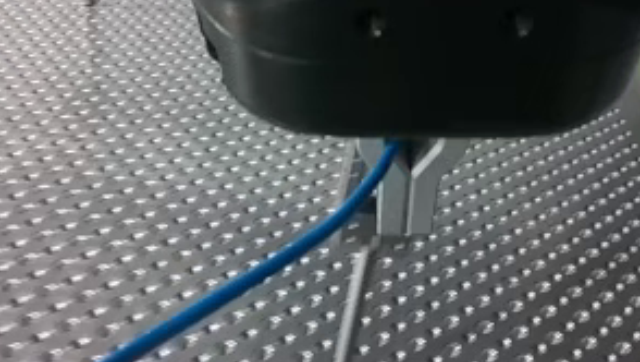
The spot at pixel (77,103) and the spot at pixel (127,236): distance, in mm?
160 mm
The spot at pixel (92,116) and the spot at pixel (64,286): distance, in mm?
174 mm
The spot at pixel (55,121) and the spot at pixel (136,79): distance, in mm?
83 mm
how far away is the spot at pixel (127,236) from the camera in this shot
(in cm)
40.2 cm
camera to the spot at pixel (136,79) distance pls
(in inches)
21.7 in
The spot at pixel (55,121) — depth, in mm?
491 mm
